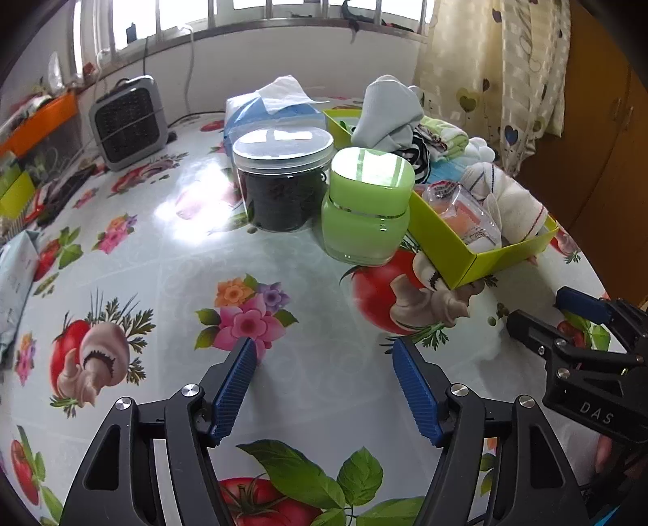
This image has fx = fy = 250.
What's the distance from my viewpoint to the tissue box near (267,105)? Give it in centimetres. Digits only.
17.4
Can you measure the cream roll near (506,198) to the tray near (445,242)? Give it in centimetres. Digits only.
7.1
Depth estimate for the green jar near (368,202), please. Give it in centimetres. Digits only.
12.1
